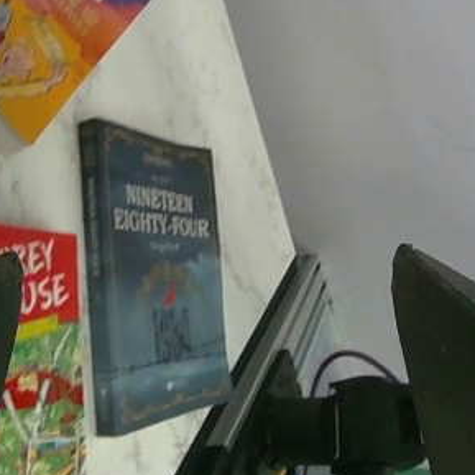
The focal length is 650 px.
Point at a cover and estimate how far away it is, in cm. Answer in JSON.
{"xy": [153, 242], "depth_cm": 47.5}
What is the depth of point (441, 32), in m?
0.74
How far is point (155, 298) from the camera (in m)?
0.47
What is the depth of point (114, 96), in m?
0.50
